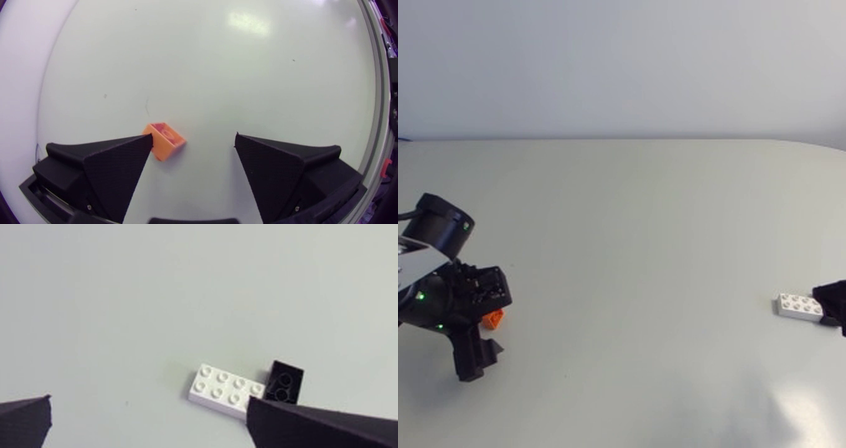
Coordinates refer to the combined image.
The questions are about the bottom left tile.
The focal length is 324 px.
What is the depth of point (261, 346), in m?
0.32
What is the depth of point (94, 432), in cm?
27.4
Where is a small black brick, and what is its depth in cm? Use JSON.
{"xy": [285, 380], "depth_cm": 27.2}
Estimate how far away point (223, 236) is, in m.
0.42
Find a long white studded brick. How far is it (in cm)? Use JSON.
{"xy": [226, 387], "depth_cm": 27.3}
